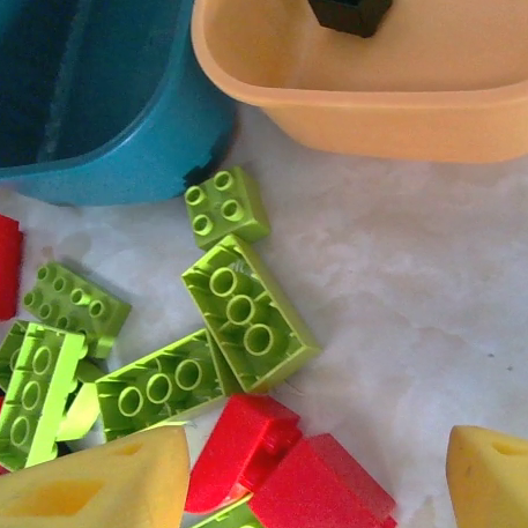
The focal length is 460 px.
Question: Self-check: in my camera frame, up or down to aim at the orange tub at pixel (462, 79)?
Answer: up

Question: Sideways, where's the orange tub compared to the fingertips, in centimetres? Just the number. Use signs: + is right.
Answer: 7

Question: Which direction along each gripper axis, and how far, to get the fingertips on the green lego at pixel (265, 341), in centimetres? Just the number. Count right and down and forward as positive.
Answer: -2, 4, 9

